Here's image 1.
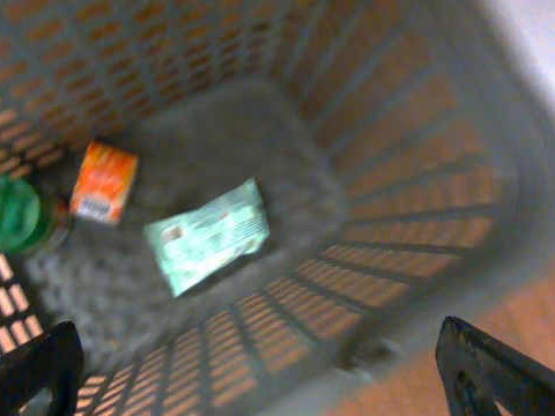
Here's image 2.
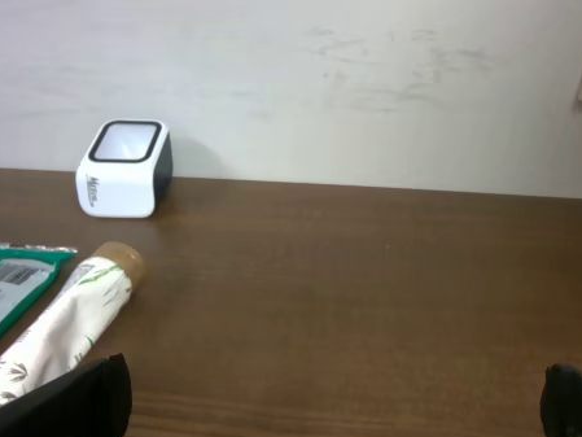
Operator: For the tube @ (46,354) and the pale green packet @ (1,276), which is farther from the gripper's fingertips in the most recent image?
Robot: the pale green packet
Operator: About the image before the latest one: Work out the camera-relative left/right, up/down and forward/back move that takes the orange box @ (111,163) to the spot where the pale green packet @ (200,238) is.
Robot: 9.4 centimetres right; 7.9 centimetres down; 0.0 centimetres forward
